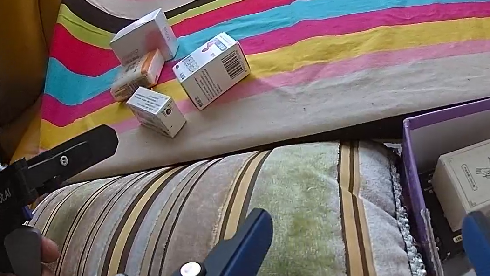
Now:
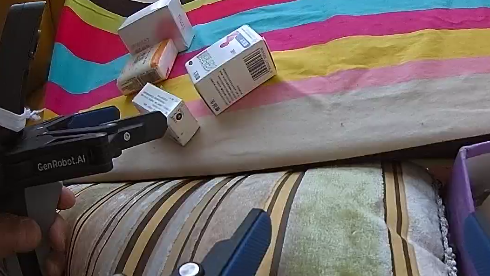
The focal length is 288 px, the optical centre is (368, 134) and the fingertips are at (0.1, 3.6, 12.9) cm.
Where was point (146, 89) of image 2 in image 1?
[139, 91]
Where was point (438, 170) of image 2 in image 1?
[394, 145]
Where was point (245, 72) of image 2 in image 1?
[223, 72]
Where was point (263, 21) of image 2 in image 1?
[238, 29]
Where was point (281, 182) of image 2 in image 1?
[252, 157]
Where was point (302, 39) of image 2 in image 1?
[272, 42]
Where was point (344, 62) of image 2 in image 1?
[308, 59]
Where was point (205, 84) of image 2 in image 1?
[190, 83]
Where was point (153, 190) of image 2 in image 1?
[143, 177]
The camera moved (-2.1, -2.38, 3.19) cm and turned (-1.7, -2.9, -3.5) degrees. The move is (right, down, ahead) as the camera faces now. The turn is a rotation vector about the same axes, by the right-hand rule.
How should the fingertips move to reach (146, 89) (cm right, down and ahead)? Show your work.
In image 1: (139, 91)
Lens distortion: too large to triangulate
Estimated depth: about 20.2 cm
Right of the camera: about -20.2 cm
Down from the camera: about -4.1 cm
Offset = (right, down, depth) - fingertips = (-20.2, -4.1, 20.2) - (0.1, 3.6, 12.9) = (-20.3, -7.7, 7.3) cm
Is that point where the fingertips would close? no
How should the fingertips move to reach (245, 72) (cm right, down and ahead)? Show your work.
In image 1: (223, 72)
Lens distortion: too large to triangulate
Estimated depth: about 21.5 cm
Right of the camera: about -10.0 cm
Down from the camera: about -5.0 cm
Offset = (right, down, depth) - fingertips = (-10.0, -5.0, 21.5) - (0.1, 3.6, 12.9) = (-10.1, -8.6, 8.6) cm
Is that point where the fingertips would close? no
